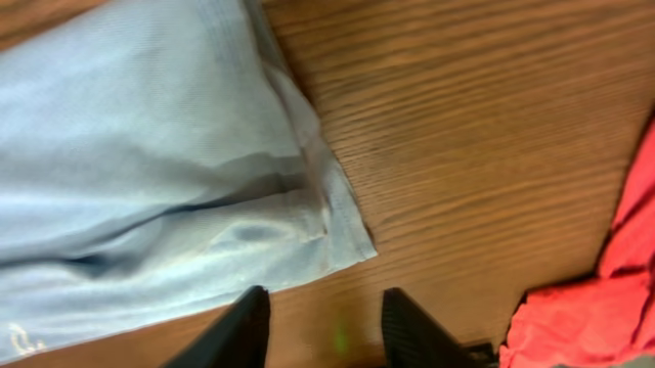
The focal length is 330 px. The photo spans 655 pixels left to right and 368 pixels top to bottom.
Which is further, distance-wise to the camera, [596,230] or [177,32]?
[596,230]

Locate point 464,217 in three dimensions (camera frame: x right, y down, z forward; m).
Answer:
(0.092, 0.023, 0.219)

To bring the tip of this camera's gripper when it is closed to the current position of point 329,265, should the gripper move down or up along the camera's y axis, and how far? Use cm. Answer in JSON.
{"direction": "down", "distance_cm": 2.1}

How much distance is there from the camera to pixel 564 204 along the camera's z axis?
22.1 cm

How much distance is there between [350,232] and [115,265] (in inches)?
6.10

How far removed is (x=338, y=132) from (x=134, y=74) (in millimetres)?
98

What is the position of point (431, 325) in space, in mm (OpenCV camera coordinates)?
(22, 30, 69)

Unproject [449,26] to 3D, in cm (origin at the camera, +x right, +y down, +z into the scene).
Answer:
(5.6, -7.0, 14.7)

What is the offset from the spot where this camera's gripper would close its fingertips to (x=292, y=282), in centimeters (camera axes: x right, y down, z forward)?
(-2.3, 3.5, 13.8)

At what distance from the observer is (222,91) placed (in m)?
0.155

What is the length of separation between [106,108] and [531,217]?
0.854 ft

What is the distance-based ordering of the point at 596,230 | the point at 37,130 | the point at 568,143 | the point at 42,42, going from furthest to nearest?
the point at 596,230, the point at 568,143, the point at 37,130, the point at 42,42

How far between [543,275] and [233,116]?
0.270 meters

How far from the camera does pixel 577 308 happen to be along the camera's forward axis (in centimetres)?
28.9

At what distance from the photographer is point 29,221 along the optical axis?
7.42 inches

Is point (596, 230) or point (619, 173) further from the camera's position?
point (596, 230)

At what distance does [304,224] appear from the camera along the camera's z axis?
0.205 meters

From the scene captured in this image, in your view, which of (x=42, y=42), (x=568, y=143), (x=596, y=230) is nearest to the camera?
(x=42, y=42)

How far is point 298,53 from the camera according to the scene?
0.487ft

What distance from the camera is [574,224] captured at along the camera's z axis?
23.4 cm

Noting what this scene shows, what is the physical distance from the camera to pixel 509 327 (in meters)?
0.313

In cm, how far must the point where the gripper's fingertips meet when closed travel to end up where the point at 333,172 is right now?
10.2

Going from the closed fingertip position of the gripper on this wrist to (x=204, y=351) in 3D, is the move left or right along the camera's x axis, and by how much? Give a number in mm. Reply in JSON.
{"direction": "left", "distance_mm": 21}

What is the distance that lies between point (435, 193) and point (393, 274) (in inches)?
3.05

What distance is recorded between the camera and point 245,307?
7.7 centimetres

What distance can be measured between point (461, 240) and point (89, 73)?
0.236m

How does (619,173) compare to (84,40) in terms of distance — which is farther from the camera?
(619,173)
